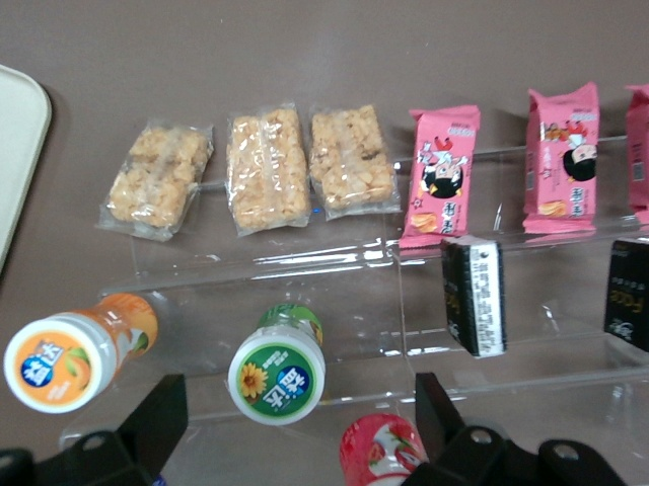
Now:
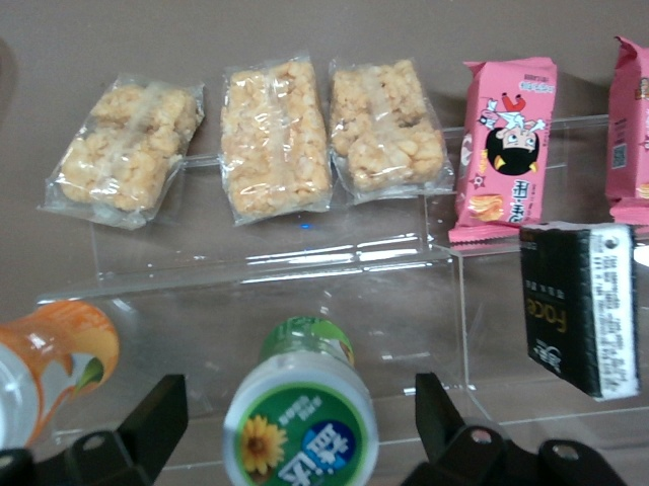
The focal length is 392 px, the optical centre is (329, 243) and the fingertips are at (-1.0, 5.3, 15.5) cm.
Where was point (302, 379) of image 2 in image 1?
[276, 341]
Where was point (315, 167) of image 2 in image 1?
[296, 193]
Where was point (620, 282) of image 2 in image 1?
[490, 280]
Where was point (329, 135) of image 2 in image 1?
[308, 166]
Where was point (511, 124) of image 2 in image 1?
[442, 160]
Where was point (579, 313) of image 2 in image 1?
[465, 301]
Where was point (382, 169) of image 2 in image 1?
[346, 194]
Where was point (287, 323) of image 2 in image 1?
[274, 308]
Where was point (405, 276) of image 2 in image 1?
[364, 274]
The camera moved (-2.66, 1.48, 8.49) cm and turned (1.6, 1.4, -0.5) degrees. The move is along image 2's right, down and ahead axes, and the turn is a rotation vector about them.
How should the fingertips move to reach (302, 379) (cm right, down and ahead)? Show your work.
Match in image 1: (276, 341)
Lens distortion: small
With the camera's turn undone = (276, 341) rotated by (-1.6, -1.4, 0.5) degrees = (265, 353)
Shift in x = 265 - 302 = -37 px
Pixels from centre = 265 - 329 = -64 px
Depth = (focal length × move right - pixels from centre × move ahead) / shift = (392 × (-2.66) - (-64) × 8.49) / (-37) = (-1042.72 - (-543.36)) / (-37) = -499.36 / (-37) = 13.5 cm
Right of the camera = (x - centre x) × depth / focal length = (302 - 329) × 13.5 / 392 = -0.9 cm
Down from the camera = (y - centre y) × depth / focal length = (379 - 243) × 13.5 / 392 = 4.7 cm
From the fingertips = (right, down, depth) - fingertips = (-0.9, 4.7, 13.5) - (-1.0, 5.3, 15.5) = (0.1, -0.6, -2.0) cm
Between the fingers? yes
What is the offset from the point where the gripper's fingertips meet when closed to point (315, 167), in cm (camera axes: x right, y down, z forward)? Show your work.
Match in image 1: (296, 193)
Lens distortion: small
With the camera's turn undone = (296, 193) rotated by (-1.6, -1.4, 0.5) degrees = (287, 204)
Shift in y = 204 - 167 = 37 px
Pixels from centre = 204 - 243 = -39 px
Depth = (focal length × move down - pixels from centre × move ahead) / shift = (392 × 1.48 - (-39) × 8.49) / 37 = (580.16 - (-331.11)) / 37 = 911.27 / 37 = 24.6 cm
Right of the camera = (x - centre x) × depth / focal length = (315 - 329) × 24.6 / 392 = -0.9 cm
Down from the camera = (y - centre y) × depth / focal length = (167 - 243) × 24.6 / 392 = -4.8 cm
From the fingertips = (right, down, depth) - fingertips = (-0.9, -4.8, 24.6) - (-1.0, 5.3, 15.5) = (0.1, -10.1, 9.1) cm
Between the fingers? no
